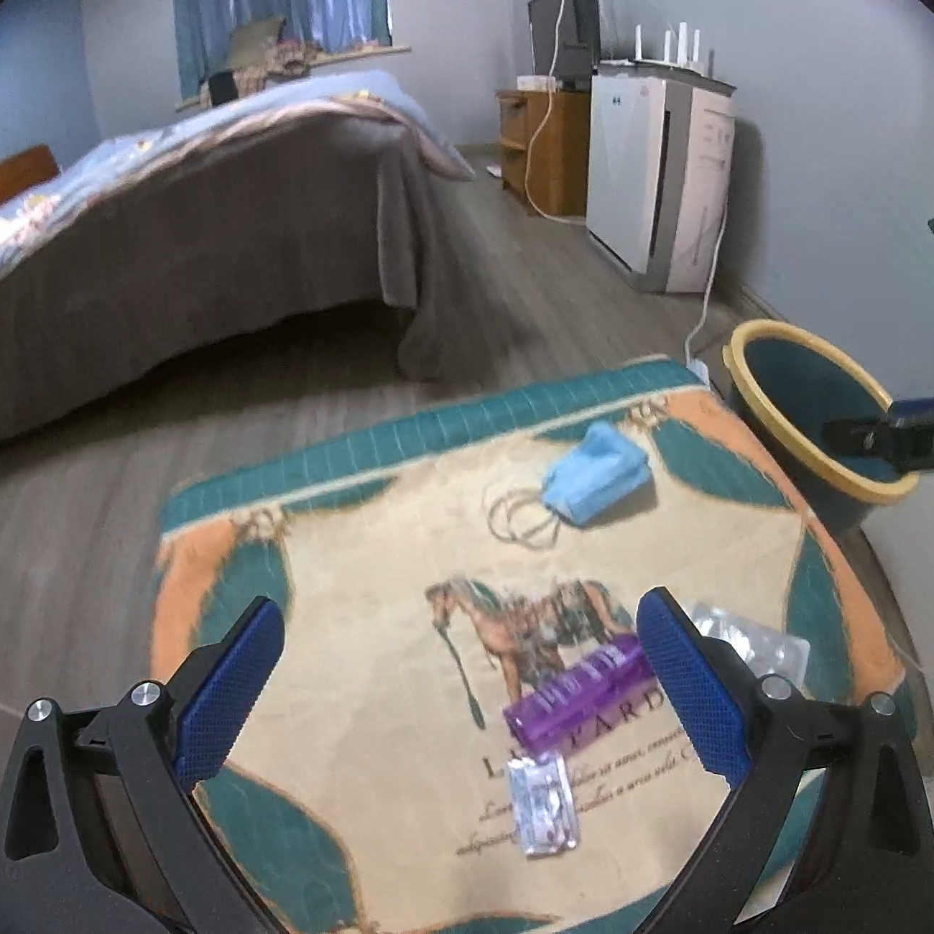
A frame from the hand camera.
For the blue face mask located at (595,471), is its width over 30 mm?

Yes.

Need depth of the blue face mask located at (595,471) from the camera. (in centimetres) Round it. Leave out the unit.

30

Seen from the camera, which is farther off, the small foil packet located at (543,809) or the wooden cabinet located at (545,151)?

wooden cabinet

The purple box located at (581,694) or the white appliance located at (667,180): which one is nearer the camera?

purple box

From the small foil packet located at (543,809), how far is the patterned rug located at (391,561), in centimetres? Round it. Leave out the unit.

18

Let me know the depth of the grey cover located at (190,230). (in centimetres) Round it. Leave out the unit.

56

